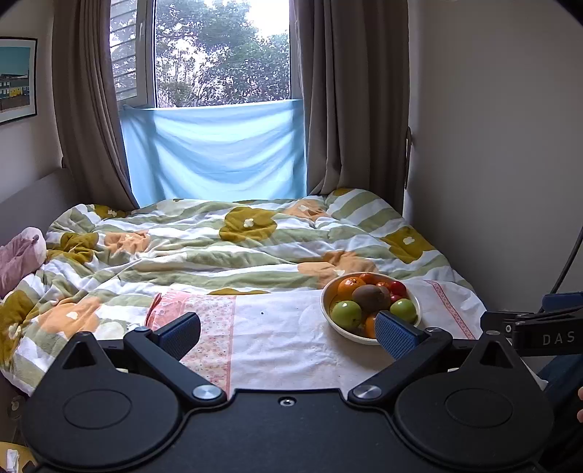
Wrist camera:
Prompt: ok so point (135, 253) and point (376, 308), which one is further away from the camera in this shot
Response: point (135, 253)

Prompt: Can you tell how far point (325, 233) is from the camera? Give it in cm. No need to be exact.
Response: approximately 109 centimetres

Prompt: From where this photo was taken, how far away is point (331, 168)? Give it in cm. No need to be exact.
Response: approximately 135 centimetres

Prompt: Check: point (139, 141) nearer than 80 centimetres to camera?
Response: no

